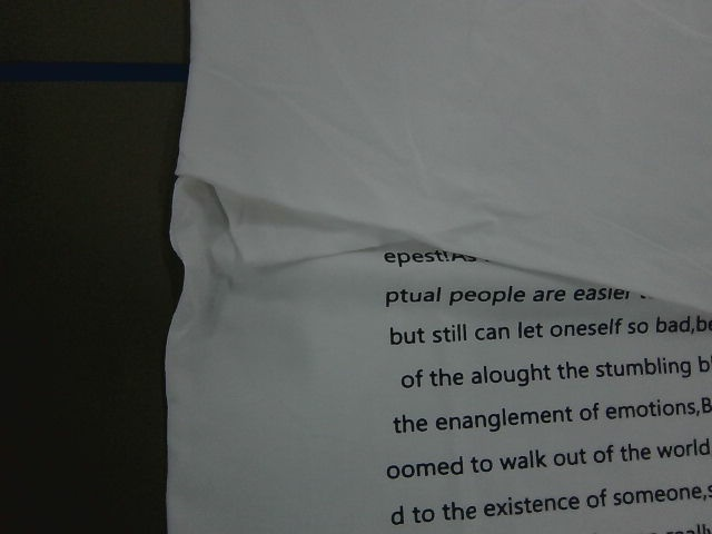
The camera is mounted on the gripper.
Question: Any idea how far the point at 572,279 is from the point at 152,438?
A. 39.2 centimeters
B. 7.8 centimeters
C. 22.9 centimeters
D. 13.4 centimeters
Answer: C

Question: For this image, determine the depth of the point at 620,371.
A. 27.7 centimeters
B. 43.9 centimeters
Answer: A

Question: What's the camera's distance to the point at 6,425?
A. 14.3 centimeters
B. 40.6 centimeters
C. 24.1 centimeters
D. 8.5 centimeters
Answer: C

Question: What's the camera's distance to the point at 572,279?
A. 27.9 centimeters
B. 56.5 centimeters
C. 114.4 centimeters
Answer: A

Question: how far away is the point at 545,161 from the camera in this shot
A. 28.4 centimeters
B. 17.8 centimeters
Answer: A

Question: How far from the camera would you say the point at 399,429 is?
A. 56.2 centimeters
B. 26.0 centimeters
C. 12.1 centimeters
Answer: B

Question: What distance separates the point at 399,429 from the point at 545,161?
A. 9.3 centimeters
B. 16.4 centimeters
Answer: B

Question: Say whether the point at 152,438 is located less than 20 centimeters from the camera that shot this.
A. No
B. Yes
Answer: A

